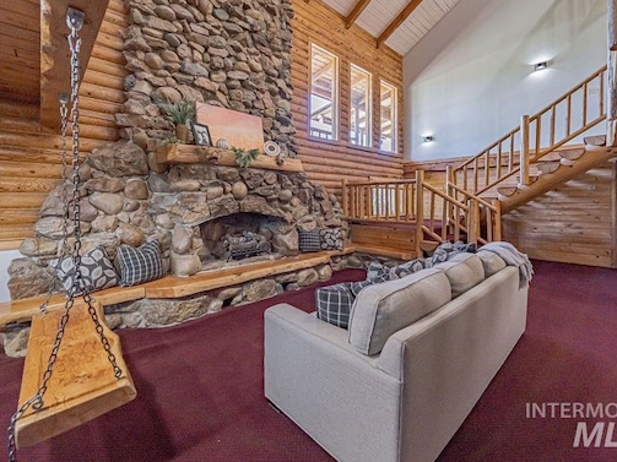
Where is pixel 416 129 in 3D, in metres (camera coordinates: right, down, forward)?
(2.48, -2.34, 7.32)

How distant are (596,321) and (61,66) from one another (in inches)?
185

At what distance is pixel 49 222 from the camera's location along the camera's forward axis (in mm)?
2971

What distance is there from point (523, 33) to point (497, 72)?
716 millimetres

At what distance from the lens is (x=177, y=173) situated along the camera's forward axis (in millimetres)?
3414

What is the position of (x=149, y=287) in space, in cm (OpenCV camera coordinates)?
(-150, 53, 302)

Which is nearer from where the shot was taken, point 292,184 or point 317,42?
point 292,184

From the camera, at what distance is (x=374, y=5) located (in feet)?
19.9

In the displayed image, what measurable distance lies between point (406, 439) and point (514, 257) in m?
1.79

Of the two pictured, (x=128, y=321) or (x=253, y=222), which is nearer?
(x=128, y=321)

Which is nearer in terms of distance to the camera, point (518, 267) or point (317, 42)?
point (518, 267)

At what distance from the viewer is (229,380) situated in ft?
7.00

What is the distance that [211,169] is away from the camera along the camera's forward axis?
11.7 ft

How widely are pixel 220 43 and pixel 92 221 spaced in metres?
2.60

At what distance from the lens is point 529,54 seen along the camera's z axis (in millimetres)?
5765

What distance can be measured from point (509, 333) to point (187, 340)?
2528 millimetres

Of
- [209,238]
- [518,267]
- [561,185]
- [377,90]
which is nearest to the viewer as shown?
[518,267]

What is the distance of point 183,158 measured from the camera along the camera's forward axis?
3192 millimetres

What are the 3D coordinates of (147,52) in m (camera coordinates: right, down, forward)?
(-1.72, -1.91, 3.41)

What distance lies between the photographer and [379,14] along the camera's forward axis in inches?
248

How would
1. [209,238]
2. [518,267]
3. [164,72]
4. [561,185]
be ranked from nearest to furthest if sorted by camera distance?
1. [518,267]
2. [164,72]
3. [209,238]
4. [561,185]

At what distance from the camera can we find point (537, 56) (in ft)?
18.6

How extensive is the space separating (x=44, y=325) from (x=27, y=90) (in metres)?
2.01
